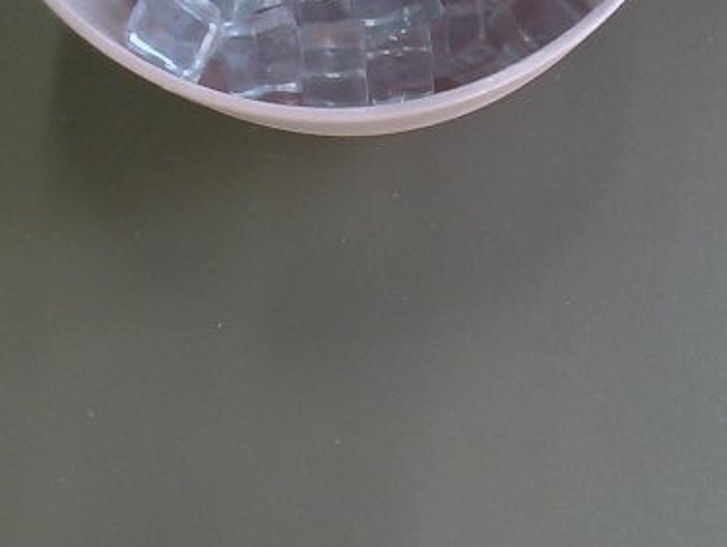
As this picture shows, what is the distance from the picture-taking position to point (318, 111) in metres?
0.23

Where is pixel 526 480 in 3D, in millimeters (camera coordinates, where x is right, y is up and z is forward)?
(56, -71, 301)

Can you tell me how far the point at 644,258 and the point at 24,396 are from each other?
22.3 centimetres

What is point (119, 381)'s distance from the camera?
319mm

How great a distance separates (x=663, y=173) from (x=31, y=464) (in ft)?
0.80

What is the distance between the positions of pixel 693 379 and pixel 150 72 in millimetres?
200

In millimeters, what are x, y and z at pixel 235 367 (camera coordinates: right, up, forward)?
(-45, -33, 316)

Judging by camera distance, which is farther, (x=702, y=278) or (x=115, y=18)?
(x=702, y=278)

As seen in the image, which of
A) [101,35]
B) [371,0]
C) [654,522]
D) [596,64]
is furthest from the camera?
[596,64]

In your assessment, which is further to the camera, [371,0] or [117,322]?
[117,322]

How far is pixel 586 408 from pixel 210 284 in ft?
0.46

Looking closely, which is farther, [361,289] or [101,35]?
[361,289]

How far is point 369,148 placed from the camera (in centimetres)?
32.3

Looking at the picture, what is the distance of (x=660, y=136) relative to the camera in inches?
12.37

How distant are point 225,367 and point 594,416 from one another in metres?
0.13

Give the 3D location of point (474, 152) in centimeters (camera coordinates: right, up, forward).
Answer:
(3.9, 4.3, 32.0)

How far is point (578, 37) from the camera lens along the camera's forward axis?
0.736ft

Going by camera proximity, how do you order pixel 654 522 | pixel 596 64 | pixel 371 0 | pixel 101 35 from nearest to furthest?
pixel 101 35 < pixel 371 0 < pixel 654 522 < pixel 596 64

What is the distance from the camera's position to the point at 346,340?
1.030 ft

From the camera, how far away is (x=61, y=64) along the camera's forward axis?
33.8cm

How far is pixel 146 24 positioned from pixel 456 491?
177mm

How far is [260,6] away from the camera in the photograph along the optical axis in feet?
0.90

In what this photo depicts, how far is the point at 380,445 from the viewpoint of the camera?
0.31 metres
